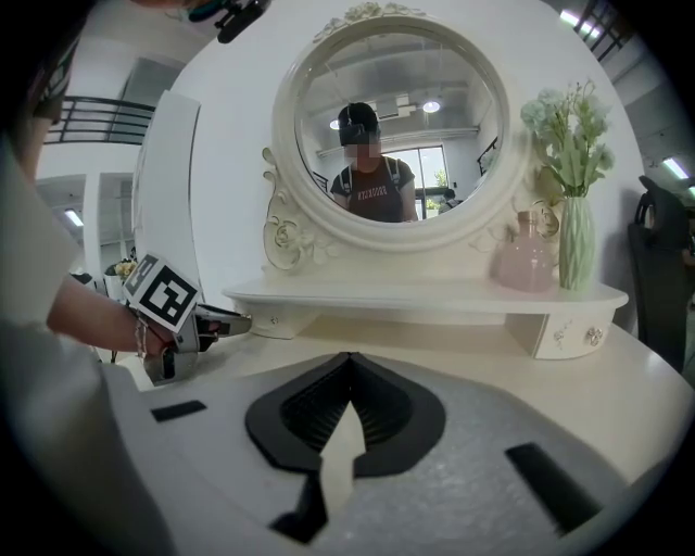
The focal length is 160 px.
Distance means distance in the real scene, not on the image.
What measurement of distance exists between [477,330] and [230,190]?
0.793 meters

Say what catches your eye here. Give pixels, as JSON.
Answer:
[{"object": "oval mirror", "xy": [390, 130]}, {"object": "pink bottle", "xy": [526, 254]}]

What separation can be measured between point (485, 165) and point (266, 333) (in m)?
0.519

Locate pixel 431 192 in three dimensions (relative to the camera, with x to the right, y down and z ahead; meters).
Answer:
(0.152, -0.147, 0.264)

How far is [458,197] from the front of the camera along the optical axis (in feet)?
0.797

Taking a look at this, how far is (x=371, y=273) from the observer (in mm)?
307

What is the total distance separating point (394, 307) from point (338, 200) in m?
0.230

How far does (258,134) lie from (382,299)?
60.3 cm

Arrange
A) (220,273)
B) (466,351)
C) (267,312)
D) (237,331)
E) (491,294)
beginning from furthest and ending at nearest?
(220,273)
(267,312)
(237,331)
(466,351)
(491,294)

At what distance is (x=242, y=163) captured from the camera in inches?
16.89

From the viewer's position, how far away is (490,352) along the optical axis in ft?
0.578

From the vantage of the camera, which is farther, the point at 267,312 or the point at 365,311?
the point at 365,311

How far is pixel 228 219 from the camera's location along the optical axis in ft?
1.658

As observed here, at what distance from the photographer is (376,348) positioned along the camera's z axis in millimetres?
235

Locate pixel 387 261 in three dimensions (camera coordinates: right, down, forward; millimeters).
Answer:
(70, -21, 292)

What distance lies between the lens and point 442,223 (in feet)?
0.779

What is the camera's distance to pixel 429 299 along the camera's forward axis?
0.182 m

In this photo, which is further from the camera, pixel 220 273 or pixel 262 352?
pixel 220 273
